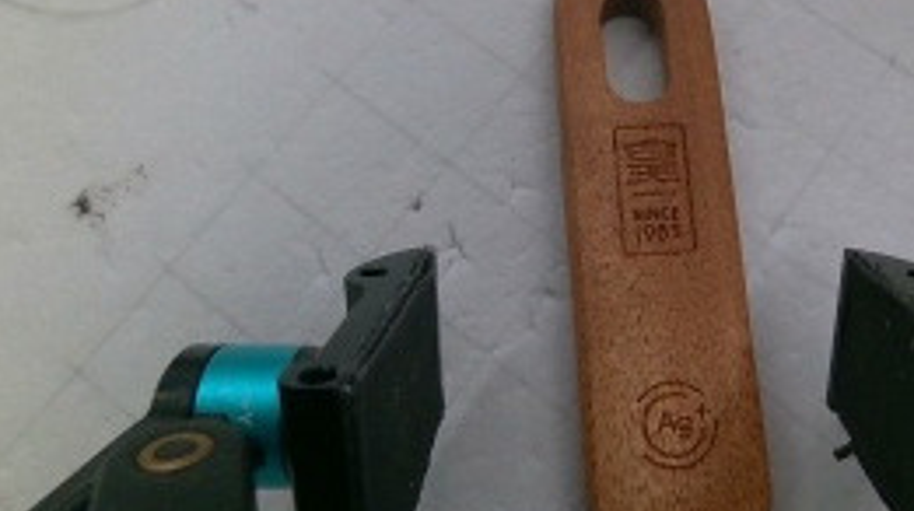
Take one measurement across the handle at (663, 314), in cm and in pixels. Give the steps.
Physical size ≈ 2.4 cm
Endpoints: (577, 320), (744, 309)
Size in pixels = √((744 − 577)² + (320 − 309)²) = 167 px
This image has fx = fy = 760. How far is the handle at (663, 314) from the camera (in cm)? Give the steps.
Distance = focal length × physical size / size in pixels = 760 × 2.4 / 167 = 10.9 cm
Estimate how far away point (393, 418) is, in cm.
7.7
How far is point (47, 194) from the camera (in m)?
0.120
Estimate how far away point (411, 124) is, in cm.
12.4
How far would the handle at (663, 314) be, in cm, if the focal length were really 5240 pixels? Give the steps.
Distance = focal length × physical size / size in pixels = 5240 × 2.4 / 167 = 75.3 cm
